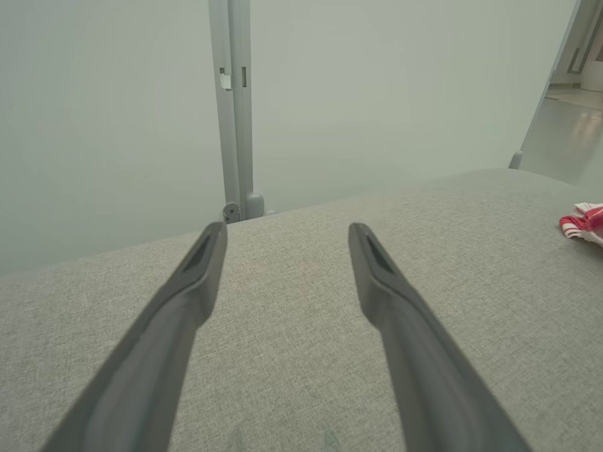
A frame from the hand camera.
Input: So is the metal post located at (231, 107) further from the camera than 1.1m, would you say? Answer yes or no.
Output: No.
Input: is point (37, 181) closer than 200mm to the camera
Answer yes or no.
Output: No.
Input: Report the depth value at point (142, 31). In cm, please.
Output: 43cm.
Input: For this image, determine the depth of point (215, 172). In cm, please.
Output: 60cm.
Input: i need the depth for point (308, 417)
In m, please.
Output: 0.17m.
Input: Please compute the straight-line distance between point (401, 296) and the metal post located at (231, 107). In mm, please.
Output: 551mm.
